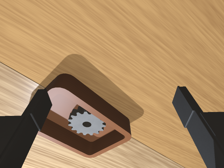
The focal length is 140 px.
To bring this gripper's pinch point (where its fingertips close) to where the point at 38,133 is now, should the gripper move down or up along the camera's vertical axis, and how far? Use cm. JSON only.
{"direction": "down", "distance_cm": 5.3}

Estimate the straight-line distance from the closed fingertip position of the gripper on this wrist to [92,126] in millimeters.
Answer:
103

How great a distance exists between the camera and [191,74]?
0.150 metres

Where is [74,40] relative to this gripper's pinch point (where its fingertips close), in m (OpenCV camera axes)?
(-0.034, -0.047, 0.035)

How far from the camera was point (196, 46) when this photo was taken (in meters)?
0.132

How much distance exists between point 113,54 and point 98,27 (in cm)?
2.9

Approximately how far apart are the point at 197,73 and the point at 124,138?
113mm

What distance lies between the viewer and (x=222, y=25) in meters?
0.121

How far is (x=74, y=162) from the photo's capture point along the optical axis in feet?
0.889

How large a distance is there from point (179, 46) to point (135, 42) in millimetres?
42

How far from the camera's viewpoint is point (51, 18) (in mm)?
118

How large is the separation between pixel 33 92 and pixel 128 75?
0.111 meters

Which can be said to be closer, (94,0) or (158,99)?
(94,0)

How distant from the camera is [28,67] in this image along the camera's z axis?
0.478 ft

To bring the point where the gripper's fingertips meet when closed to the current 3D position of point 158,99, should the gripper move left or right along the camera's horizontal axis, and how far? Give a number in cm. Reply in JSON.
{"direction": "right", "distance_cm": 5.7}

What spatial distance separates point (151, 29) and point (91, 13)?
53 mm

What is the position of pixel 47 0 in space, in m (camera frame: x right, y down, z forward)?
(-0.050, -0.065, 0.110)

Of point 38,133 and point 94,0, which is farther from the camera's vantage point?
point 38,133

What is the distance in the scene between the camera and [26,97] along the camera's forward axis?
169 mm

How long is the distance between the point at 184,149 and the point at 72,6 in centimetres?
26.9

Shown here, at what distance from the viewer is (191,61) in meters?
0.141

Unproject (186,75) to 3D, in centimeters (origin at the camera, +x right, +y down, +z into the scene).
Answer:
(8.0, -0.9, 15.1)

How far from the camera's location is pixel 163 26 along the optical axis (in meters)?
0.121

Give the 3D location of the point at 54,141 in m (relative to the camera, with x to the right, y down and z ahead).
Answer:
(-0.074, 0.074, 0.183)

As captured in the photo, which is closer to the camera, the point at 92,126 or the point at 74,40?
the point at 74,40
